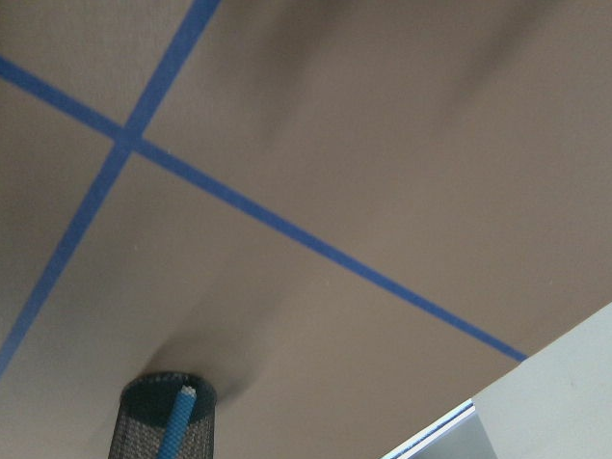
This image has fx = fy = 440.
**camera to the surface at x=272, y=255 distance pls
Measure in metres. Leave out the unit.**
0.304

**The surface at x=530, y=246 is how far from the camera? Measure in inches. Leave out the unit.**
13.0

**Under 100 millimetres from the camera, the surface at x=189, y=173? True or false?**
false

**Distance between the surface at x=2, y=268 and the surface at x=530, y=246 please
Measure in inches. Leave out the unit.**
14.3

